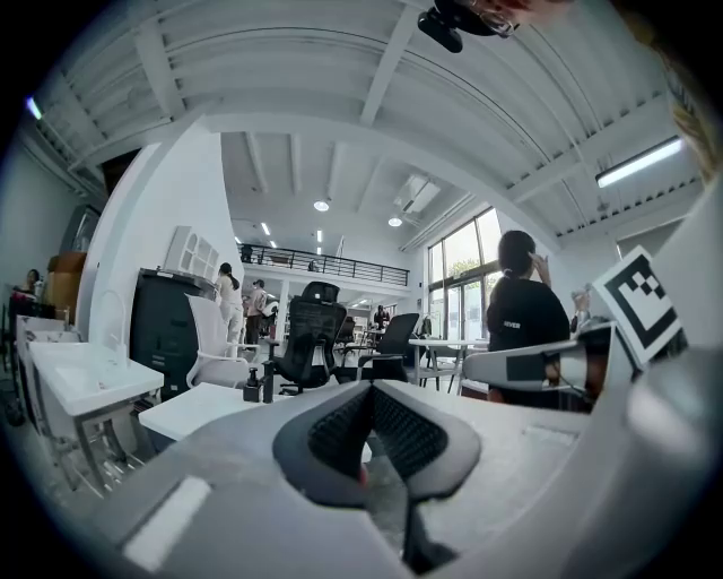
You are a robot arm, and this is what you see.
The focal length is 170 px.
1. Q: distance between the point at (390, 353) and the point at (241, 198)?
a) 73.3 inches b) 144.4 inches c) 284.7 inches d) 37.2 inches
c)
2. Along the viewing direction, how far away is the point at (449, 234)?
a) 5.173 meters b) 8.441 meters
a)
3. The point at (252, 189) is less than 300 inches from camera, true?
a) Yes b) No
a)
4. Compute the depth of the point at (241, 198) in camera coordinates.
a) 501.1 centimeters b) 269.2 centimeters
a)
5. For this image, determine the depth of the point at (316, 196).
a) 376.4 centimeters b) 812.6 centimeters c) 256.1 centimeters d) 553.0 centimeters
d)
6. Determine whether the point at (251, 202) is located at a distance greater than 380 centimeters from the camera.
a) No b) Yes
b)
